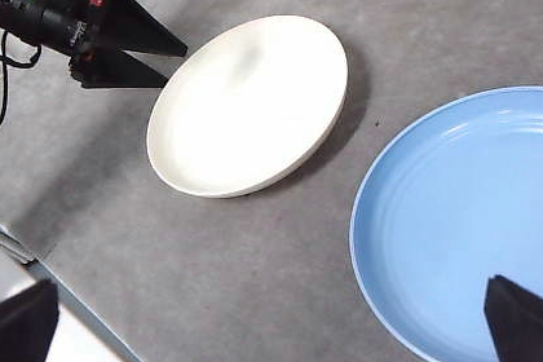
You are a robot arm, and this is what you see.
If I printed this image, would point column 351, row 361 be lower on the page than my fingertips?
Yes.

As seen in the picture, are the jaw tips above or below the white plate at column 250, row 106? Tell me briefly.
The jaw tips appear below the white plate at column 250, row 106 in the picture.

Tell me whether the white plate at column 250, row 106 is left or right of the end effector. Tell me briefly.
Left, judging by the image.

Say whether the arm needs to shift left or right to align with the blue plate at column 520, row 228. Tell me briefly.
The blue plate at column 520, row 228? right.

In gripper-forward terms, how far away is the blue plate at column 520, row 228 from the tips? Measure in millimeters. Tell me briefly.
Estimated 222 mm.

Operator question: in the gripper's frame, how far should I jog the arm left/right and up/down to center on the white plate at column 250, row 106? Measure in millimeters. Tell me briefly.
Move 20 mm to the left and 81 mm down.

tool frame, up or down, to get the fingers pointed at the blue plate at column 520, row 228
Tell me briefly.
You'd move down.

